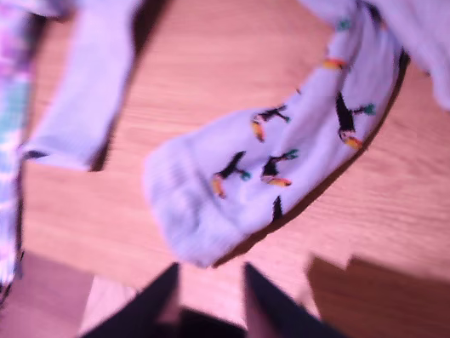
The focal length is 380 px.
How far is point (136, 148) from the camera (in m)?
0.266
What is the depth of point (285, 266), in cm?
20.3
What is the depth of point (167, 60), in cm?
27.4
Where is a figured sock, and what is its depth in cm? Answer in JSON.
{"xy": [225, 179], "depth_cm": 21.6}
